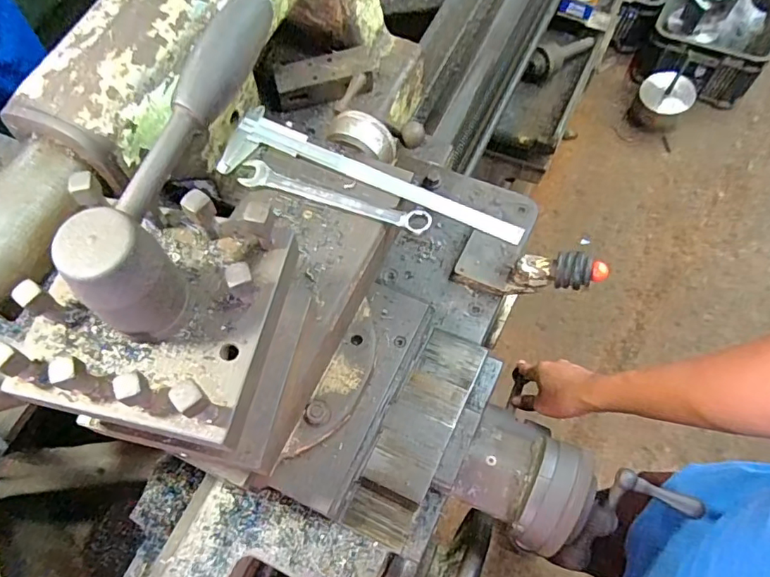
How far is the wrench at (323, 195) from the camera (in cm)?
46.3
